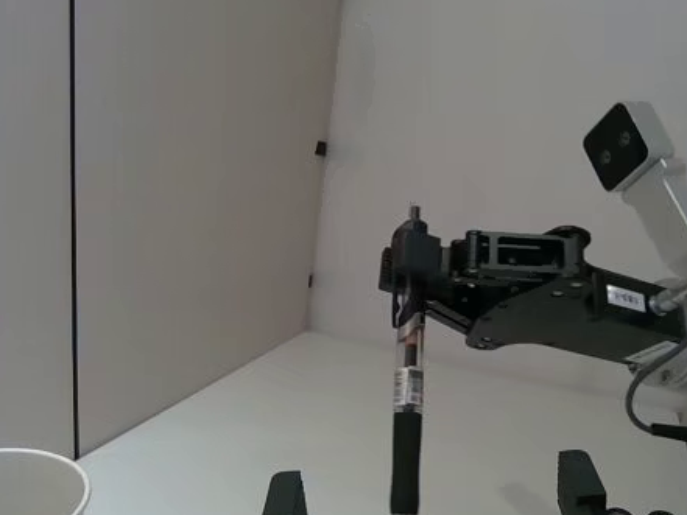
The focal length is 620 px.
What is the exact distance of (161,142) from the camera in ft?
1.730

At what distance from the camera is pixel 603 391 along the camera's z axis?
0.734 meters

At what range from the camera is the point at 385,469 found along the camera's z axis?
21.65 inches

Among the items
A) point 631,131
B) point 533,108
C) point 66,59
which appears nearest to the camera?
point 631,131

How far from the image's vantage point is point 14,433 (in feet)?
1.457

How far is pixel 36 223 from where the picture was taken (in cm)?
43.3

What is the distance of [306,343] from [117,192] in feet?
1.267

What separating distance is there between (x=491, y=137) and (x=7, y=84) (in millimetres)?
502

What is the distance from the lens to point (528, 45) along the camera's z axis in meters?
0.690

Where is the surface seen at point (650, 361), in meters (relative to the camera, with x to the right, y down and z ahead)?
(0.154, 0.052, 0.292)

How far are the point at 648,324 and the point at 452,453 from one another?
0.354 metres

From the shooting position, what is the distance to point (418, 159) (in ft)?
2.496

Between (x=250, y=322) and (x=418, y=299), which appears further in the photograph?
(x=250, y=322)

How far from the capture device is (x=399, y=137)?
76.4 cm

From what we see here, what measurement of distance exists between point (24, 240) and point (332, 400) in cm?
35.7

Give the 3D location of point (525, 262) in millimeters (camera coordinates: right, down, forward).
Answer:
(76, 2, 251)

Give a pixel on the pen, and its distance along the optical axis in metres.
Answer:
(405, 420), 0.245 metres

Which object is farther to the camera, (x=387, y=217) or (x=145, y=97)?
(x=387, y=217)
